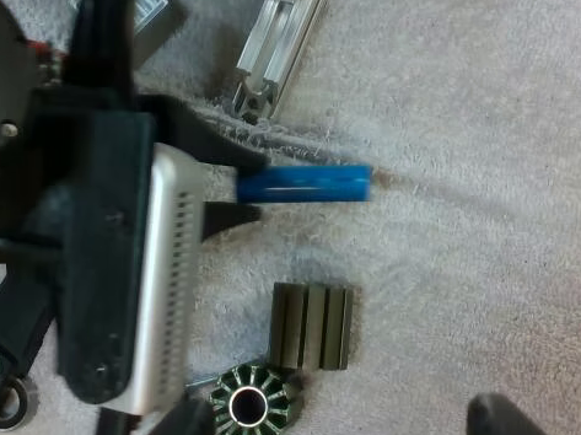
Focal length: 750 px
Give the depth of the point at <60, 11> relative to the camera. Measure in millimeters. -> 432 millimeters from the camera.
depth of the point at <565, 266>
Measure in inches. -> Roughly 14.5 inches from the viewpoint.
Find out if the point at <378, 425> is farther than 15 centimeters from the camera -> Yep.
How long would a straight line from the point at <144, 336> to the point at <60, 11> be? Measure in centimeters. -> 28.3 centimeters or so.
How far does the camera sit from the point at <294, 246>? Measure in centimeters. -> 39.4 centimeters.
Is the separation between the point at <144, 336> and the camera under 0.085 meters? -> Nope.
